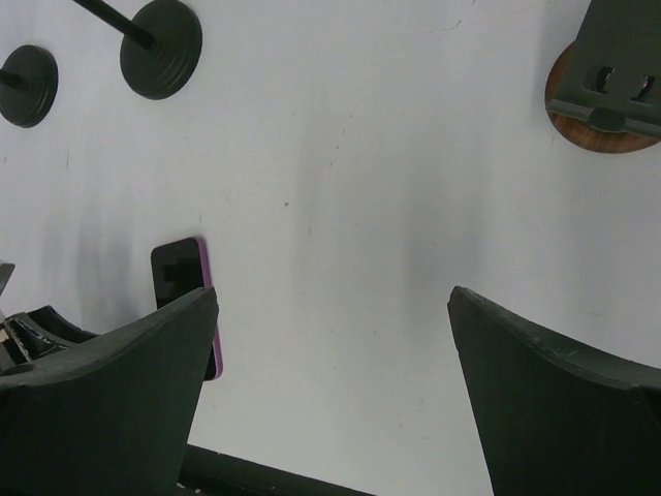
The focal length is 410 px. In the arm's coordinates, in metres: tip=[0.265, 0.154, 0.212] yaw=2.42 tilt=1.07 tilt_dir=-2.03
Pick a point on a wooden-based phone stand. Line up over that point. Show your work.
Wooden-based phone stand: at (604, 94)
Spot straight below the gripper: (436, 298)
Offset right in the image ≈ 0.114 m
Offset up in the image ≈ 0.117 m
Image right, in the arm's axes = (cos(yaw), sin(yaw)) = (cos(2.42), sin(2.42)) = (-0.751, 0.661)
Image up, in the arm's axes = (-sin(yaw), cos(yaw)) = (-0.661, -0.751)
Move = offset right × image right + offset up × image up = 0.114 × (-0.751, 0.661) + 0.117 × (-0.661, -0.751) = (-0.163, -0.013) m
New position = tip + move = (0.265, 0.154) + (-0.163, -0.013) = (0.102, 0.141) m
Length of the move = √((-0.163)² + (-0.013)²) = 0.164 m
Lined up to begin with (within 0.02 m)? 0.164 ≥ 0.02, so no
